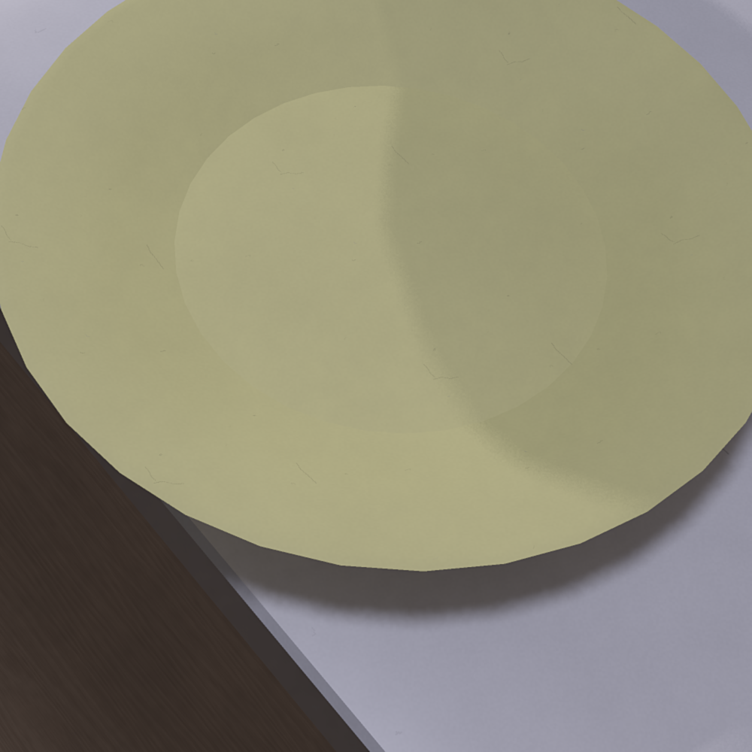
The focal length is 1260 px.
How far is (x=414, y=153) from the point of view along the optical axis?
343 millimetres

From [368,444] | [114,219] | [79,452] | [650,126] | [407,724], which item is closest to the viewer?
[407,724]

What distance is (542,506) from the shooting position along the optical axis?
0.900ft

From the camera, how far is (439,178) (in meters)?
0.339

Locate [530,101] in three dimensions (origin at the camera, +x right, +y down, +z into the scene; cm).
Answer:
(4.3, -7.6, 35.2)

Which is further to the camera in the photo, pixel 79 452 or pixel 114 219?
pixel 79 452

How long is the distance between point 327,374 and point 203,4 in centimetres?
11.6

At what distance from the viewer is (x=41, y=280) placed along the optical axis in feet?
0.967

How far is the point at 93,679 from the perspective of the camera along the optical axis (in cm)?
101.7

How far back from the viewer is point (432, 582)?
282mm

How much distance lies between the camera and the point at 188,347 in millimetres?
303

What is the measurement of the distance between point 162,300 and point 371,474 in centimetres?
7.0

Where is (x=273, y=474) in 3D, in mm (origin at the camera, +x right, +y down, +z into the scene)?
(-23, 22, 278)

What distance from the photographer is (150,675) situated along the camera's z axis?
3.351 feet

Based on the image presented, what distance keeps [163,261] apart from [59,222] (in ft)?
0.088

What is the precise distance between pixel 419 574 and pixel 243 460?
0.154 feet

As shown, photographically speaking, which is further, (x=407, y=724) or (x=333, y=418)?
(x=333, y=418)

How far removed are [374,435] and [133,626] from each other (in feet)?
2.613

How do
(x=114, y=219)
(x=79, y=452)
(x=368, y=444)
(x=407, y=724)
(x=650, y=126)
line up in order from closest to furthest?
(x=407, y=724), (x=368, y=444), (x=114, y=219), (x=650, y=126), (x=79, y=452)

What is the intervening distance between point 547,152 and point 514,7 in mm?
45

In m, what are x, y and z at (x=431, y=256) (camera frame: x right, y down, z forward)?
(0.014, -0.031, 0.325)

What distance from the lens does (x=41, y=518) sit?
1.086 metres
